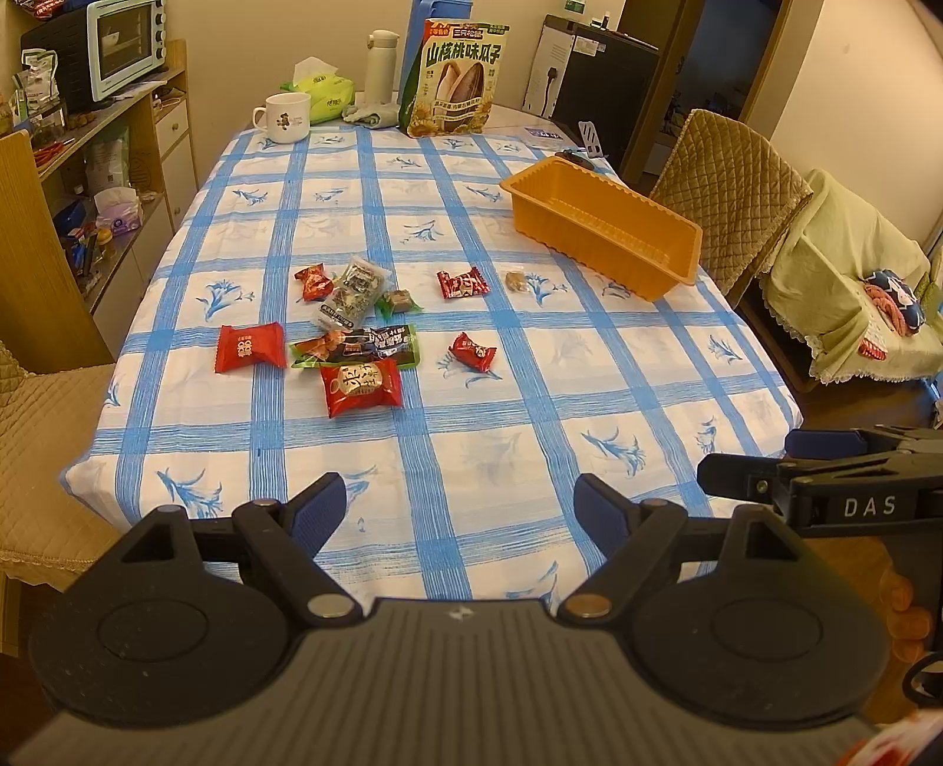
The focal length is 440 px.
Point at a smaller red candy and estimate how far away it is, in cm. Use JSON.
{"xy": [472, 355], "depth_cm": 39.4}
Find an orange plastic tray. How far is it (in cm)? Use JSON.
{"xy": [613, 224], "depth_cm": 64.6}
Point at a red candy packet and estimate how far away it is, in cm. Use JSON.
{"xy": [240, 347], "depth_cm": 34.3}
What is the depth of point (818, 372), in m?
1.499
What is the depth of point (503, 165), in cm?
73.0
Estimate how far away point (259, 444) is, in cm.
31.4
